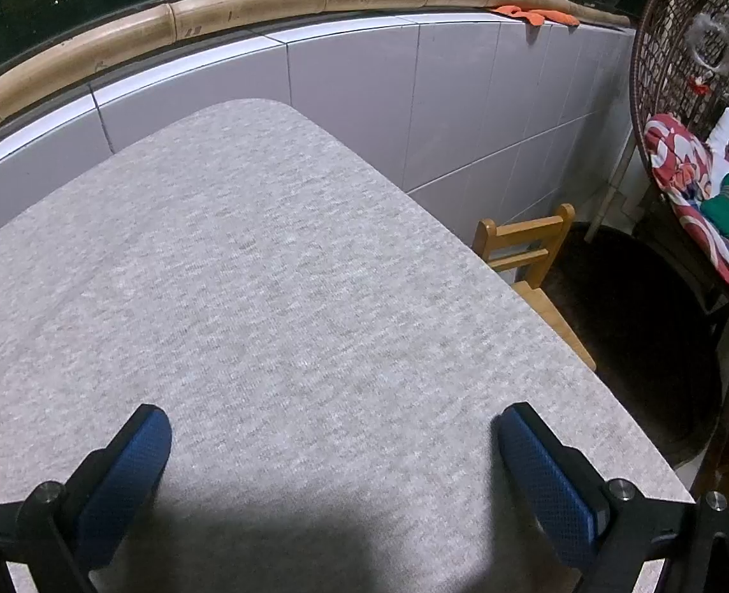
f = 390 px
Question: Say the depth of the grey cloth-covered table located at (274, 277). (in cm) Round it.
Answer: The camera is 14 centimeters from the grey cloth-covered table located at (274, 277).

Question: Where along the depth axis is point (524, 107), counting from the camera? (in cm) Round it.
Answer: Around 67 centimeters.

Question: Roughly how much farther back than point (321, 419) is point (36, 162)? (in cm) Round it.
Answer: I'd say 12 centimeters.

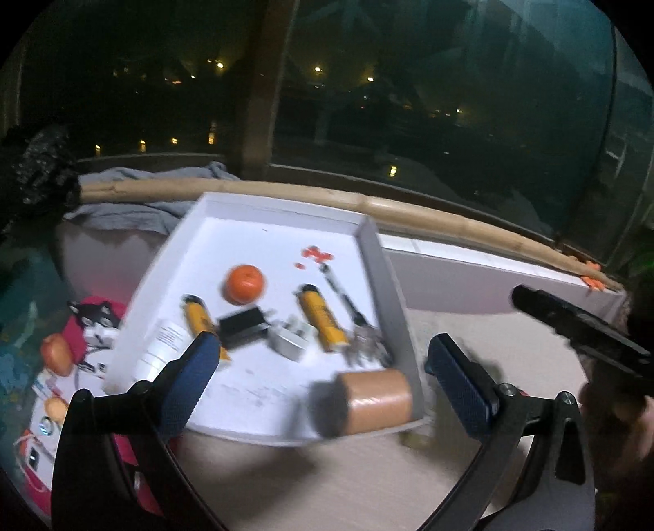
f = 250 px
Question: Say the depth of point (401, 303). (in cm) Round it.
Answer: The camera is 25 centimeters from point (401, 303).

Question: Where along the depth axis is the white tube located at (164, 347), counting from the camera? (in cm) Round it.
Answer: Around 16 centimeters.

Question: Roughly how much farther back than the orange fruit located at (244, 284) is the pen located at (341, 292)? (in cm) Round it.
Answer: I'd say 6 centimeters.

